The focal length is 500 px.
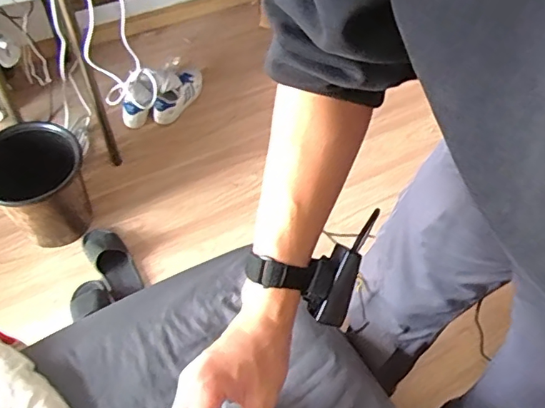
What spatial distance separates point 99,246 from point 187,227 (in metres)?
0.262

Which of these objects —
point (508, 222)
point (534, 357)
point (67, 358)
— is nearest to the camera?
point (508, 222)

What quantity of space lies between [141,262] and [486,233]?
105.7 centimetres

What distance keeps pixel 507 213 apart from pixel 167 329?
2.196 ft

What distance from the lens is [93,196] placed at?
1.540 metres

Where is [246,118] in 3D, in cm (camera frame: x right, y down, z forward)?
(-9.0, -29.6, 173.8)

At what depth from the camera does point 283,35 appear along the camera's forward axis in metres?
0.385

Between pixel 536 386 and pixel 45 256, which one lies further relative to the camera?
pixel 45 256

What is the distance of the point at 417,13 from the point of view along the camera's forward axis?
291 mm

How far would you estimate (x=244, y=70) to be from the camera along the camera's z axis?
6.259 ft

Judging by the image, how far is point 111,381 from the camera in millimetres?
829

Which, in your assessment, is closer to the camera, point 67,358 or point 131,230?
point 67,358

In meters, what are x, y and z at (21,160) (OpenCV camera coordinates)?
(-0.704, -0.121, 1.392)

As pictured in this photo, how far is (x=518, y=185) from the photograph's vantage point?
0.321 metres

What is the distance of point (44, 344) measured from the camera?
867mm

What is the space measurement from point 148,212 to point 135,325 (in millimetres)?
678

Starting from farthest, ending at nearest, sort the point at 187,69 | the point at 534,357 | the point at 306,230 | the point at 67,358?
the point at 187,69 → the point at 67,358 → the point at 534,357 → the point at 306,230

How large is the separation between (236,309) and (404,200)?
38.7 cm

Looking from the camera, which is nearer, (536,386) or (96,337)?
(536,386)

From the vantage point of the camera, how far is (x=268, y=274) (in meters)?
0.420

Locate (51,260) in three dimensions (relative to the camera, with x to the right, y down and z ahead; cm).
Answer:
(-62.8, 16.1, 140.8)

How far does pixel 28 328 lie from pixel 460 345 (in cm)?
116.4

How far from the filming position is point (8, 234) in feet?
4.770
